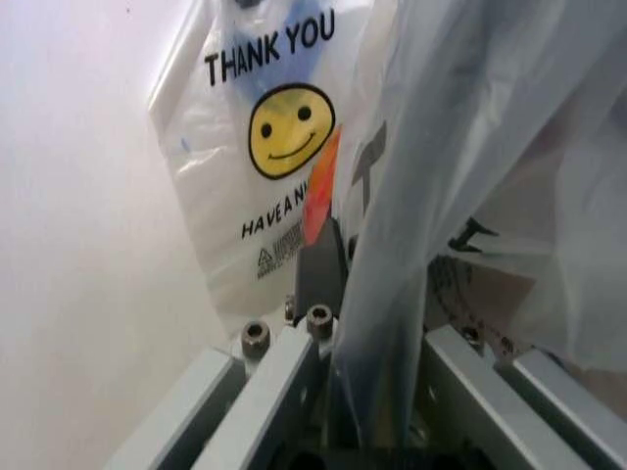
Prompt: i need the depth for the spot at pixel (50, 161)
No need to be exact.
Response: 12 inches

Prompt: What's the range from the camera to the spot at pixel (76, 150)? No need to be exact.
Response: 13 inches

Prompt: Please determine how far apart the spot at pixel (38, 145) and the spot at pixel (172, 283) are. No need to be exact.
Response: 7 inches

